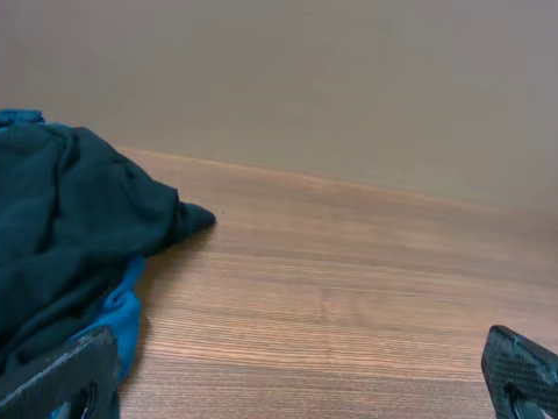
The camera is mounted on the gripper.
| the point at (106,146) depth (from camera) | 14.9 in |
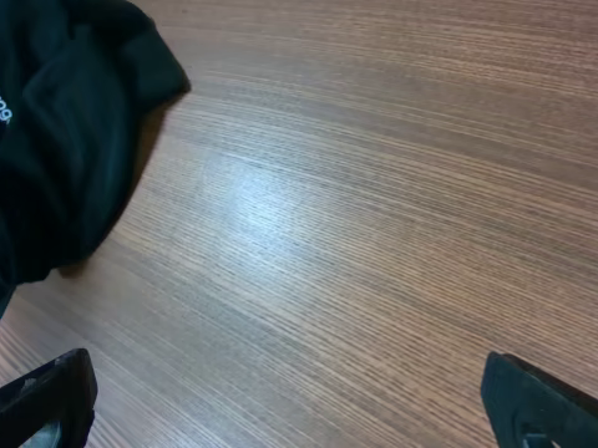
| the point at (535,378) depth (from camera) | 3.1 in |
